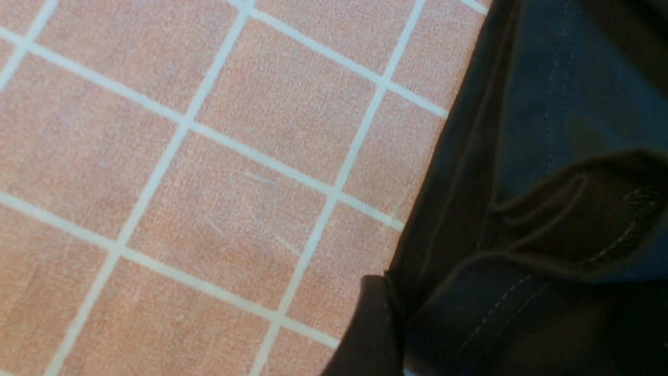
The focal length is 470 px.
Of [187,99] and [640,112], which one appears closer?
[187,99]

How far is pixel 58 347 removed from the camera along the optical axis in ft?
0.397

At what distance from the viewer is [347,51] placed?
5.80 inches

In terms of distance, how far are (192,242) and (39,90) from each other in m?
0.058

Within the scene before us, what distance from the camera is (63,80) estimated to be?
12.9 centimetres

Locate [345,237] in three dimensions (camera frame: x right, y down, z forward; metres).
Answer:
(0.003, 0.013, 0.140)

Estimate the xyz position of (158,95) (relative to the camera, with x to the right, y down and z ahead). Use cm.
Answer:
(-5.0, -2.8, 13.4)

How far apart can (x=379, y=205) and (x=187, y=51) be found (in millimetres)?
72

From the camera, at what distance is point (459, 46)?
0.156 metres

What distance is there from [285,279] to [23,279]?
67mm

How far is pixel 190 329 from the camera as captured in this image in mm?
128

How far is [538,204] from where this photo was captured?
137mm

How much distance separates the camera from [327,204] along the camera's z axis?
5.52 inches

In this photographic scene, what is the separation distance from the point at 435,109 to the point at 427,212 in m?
0.034

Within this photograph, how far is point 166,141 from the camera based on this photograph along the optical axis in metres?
0.133

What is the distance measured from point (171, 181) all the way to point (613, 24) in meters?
0.153

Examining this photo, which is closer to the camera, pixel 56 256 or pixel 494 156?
pixel 56 256

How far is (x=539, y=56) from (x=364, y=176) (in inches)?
2.75

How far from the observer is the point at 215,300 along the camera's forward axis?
130 mm

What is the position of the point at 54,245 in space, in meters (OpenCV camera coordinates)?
(-0.074, 0.014, 0.124)
